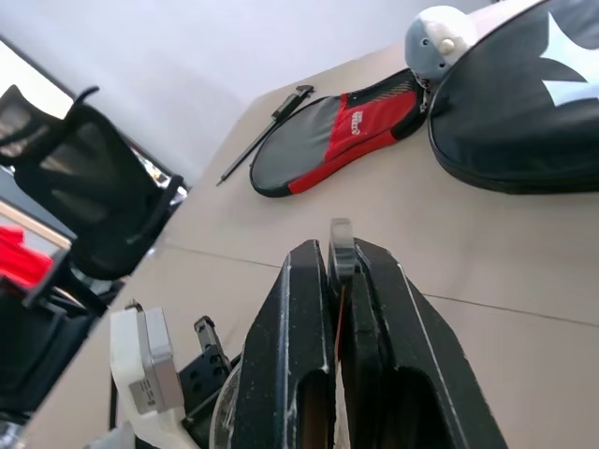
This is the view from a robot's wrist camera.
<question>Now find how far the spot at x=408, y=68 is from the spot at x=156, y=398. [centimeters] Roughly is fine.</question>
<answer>approx 43 centimeters</answer>
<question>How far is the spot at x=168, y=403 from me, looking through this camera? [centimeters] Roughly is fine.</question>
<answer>Depth: 17 centimeters.</answer>
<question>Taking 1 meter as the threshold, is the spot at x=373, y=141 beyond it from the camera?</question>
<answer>No.</answer>
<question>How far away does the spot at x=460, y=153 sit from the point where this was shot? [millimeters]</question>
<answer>Looks like 303 millimeters.</answer>
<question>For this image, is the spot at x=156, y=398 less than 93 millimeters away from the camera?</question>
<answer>No.</answer>
